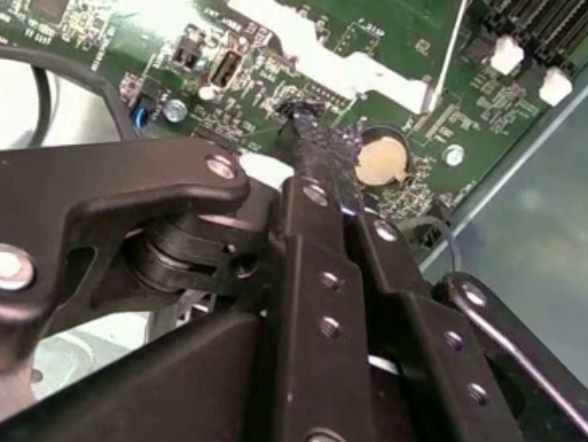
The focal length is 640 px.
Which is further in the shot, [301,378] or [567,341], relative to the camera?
[567,341]

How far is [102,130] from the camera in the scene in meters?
0.238

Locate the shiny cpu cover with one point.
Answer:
(330,44)

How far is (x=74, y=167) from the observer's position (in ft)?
0.303

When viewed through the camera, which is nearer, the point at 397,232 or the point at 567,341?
the point at 397,232

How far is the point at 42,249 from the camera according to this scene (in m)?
0.074

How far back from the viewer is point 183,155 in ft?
0.369

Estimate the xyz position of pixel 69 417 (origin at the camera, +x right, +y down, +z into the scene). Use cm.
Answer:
(-2.2, 1.9, 6.1)

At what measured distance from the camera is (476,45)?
191mm

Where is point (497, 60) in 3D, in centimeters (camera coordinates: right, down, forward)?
(6.1, -4.9, 19.5)

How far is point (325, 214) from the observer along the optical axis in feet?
0.398

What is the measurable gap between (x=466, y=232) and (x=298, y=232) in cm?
14.6

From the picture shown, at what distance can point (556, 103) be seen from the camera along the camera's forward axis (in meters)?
0.223

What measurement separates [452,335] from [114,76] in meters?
0.155

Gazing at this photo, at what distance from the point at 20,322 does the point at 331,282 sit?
0.046 m

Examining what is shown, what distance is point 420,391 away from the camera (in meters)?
0.089

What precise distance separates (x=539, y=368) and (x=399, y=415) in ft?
0.116

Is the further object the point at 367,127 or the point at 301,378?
the point at 367,127
